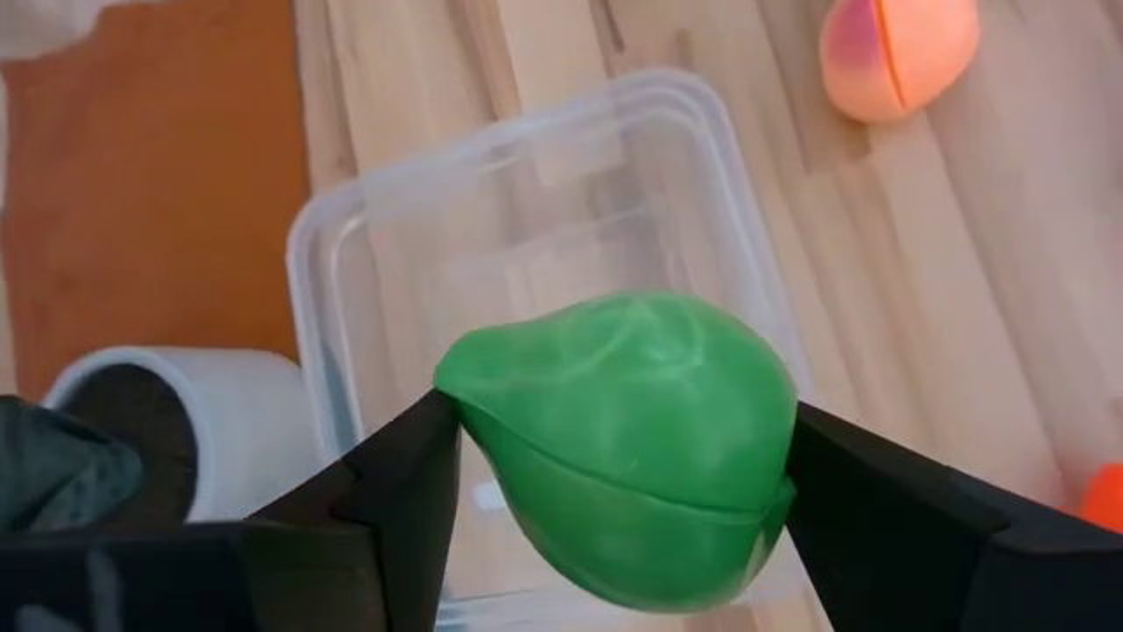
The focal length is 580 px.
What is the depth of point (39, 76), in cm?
37.0
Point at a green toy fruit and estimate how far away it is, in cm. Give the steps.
Pixel: (625, 395)
Opposite edges: (569, 308), (739, 591)
Span in pixels = √((739 - 569)² + (591 - 308)²) = 330 px
True span ≈ 4.8 cm
Distance from the camera = focal length · true span / span in pixels = 580 · 4.8 / 330 = 8.4 cm
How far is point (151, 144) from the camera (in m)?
0.34
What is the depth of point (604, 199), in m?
0.26
